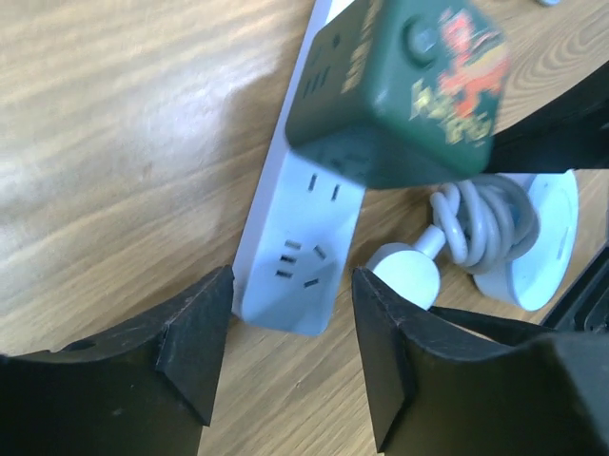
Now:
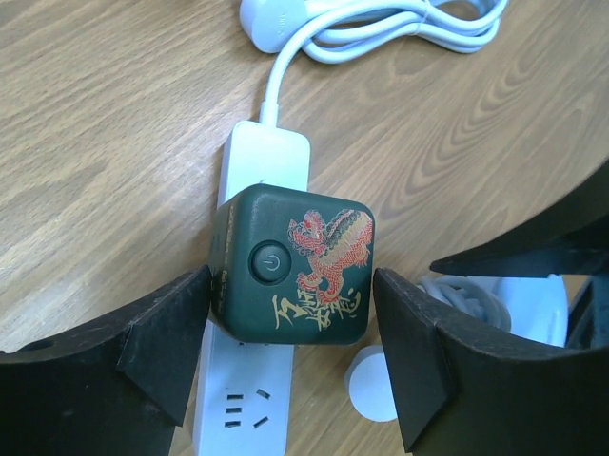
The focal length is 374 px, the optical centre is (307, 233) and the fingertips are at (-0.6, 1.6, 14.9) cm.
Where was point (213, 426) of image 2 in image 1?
[265, 269]
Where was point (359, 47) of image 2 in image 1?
out of view
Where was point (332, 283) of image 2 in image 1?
[468, 98]
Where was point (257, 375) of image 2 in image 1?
[320, 227]
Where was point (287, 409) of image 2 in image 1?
[340, 278]
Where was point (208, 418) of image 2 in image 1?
[262, 259]
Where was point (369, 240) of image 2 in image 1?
[504, 74]
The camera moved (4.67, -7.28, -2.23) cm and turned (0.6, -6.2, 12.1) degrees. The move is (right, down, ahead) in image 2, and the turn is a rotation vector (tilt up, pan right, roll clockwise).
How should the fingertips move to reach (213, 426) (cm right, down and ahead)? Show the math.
In image 1: (265, 269)
Lens distortion: small
With the camera's turn undone = (265, 269) rotated by (-0.6, 6.2, -12.1) degrees = (314, 276)
Shift in y = 276 − 426 = -150 px
Pixels from centre = 276 − 233 = 43 px
Depth = (focal length × move down − pixels from centre × move ahead) ÷ shift = (374 × (-7.28) − 43 × (-2.23)) ÷ (-150) = (-2722.72 − (-95.89)) ÷ (-150) = -2626.83 ÷ (-150) = 17.5 cm
Right of the camera = (x − centre x) × depth ÷ focal length = (213 − 307) × 17.5 ÷ 374 = -4.4 cm
Down from the camera = (y − centre y) × depth ÷ focal length = (426 − 233) × 17.5 ÷ 374 = 9.0 cm
From the fingertips = (right, down, depth) − fingertips = (-4.4, 9.0, 17.5) − (-0.6, 1.6, 14.9) = (-3.8, 7.4, 2.6) cm
Would the fingertips close on that exact spot? no
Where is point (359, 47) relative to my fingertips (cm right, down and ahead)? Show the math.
In image 1: out of view, so can't triangulate
Estimated depth ≈ 24.1 cm
Right of the camera = (x − centre x) × depth ÷ focal length = (359 − 307) × 24.1 ÷ 374 = 3.4 cm
Down from the camera = (y − centre y) × depth ÷ focal length = (47 − 233) × 24.1 ÷ 374 = -12.0 cm
From the fingertips = (right, down, depth) − fingertips = (3.4, -12.0, 24.1) − (-0.6, 1.6, 14.9) = (4.0, -13.6, 9.2) cm
Would the fingertips close on that exact spot? no
